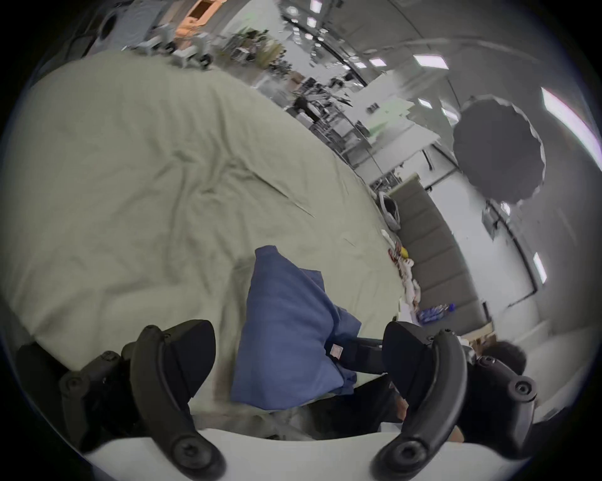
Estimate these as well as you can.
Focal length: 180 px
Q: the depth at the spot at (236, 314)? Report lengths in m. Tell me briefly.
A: The spot at (236, 314) has a depth from the camera of 0.181 meters.
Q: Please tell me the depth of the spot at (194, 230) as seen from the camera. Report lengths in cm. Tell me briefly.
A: The depth of the spot at (194, 230) is 19.2 centimeters.
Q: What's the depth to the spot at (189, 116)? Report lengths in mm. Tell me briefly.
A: The range from the camera to the spot at (189, 116) is 269 millimeters.
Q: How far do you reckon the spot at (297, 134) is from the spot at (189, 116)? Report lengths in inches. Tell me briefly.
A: Measured in 3D, the distance from the spot at (297, 134) to the spot at (189, 116) is 20.5 inches.
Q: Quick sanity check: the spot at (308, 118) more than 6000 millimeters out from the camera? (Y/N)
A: N.
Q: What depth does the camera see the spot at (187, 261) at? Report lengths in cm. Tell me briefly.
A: The estimated depth of the spot at (187, 261) from the camera is 16.9 centimeters.
